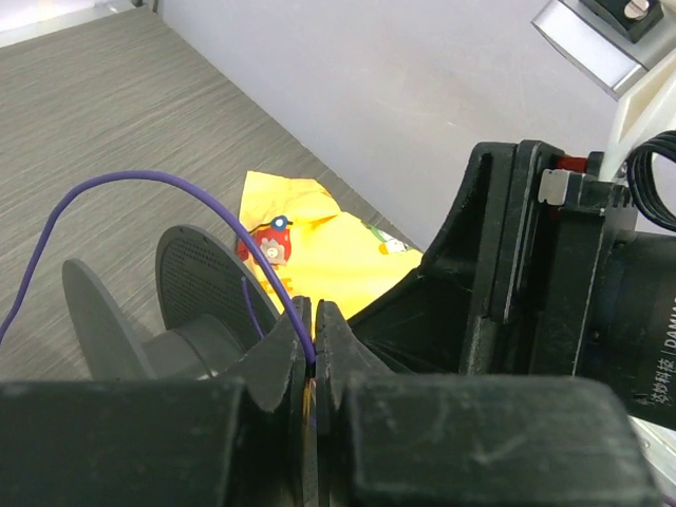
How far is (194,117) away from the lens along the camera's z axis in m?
0.520

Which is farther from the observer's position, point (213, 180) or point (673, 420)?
point (213, 180)

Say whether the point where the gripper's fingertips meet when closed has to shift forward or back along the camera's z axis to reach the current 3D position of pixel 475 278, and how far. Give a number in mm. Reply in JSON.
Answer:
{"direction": "back", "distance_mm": 22}

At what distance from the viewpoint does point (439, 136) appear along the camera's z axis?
51.5 cm

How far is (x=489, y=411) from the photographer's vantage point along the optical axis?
3.4cm

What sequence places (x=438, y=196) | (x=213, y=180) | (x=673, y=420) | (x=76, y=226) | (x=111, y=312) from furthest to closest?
(x=438, y=196) → (x=213, y=180) → (x=76, y=226) → (x=111, y=312) → (x=673, y=420)

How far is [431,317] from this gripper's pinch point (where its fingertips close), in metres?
0.040

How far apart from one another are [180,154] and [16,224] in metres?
0.172

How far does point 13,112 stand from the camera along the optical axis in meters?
0.424

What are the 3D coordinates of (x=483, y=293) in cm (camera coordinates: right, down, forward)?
(4.0, 1.1, 12.6)

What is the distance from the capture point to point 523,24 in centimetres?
41.4

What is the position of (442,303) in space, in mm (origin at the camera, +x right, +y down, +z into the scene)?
(33, 16, 149)

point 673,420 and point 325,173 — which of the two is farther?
point 325,173

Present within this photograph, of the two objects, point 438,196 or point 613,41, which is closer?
point 613,41

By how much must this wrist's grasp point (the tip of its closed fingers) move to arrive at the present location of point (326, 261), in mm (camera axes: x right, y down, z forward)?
(-3, -11, 308)

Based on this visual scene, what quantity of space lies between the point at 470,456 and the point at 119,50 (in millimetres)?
610

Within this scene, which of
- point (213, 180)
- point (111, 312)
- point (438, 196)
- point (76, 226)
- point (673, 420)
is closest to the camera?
point (673, 420)

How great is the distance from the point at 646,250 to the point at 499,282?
4.5 centimetres

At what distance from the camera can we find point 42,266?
367mm

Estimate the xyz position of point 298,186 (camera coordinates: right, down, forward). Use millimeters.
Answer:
(-45, -75, 511)

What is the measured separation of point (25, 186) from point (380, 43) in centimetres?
37.6

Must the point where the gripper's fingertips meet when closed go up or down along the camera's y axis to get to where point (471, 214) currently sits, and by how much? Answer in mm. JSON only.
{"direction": "up", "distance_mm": 30}

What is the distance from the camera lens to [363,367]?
0.298ft

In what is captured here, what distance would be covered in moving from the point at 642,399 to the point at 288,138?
19.61 inches

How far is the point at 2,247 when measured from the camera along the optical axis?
361 millimetres

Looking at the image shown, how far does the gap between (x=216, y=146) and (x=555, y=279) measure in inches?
17.87

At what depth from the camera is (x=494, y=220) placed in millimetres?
124
